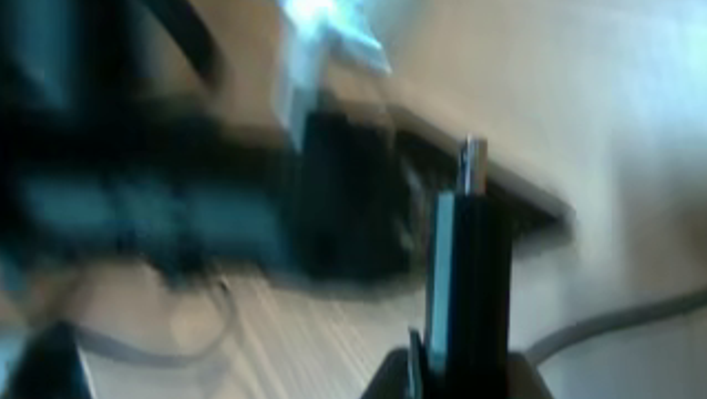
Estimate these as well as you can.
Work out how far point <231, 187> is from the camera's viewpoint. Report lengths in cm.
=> 24.7 cm
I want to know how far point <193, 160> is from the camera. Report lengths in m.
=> 0.252 m
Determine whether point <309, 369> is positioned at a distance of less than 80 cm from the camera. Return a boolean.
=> true
